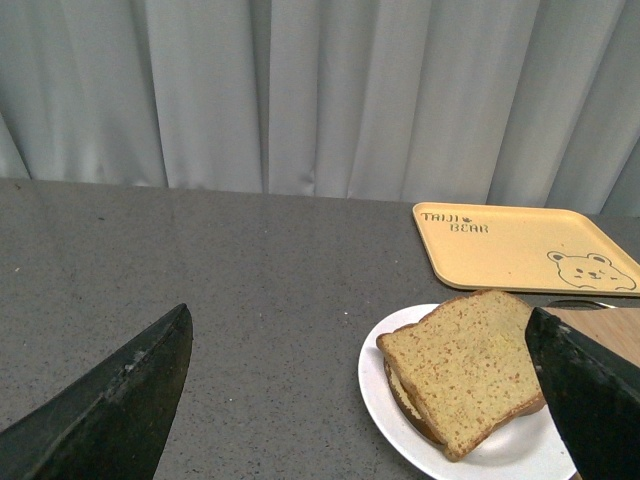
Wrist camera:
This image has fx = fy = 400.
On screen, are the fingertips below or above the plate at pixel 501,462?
above
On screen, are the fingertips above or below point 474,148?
below
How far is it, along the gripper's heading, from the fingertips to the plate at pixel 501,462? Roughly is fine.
11 cm
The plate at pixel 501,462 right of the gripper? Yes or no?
yes
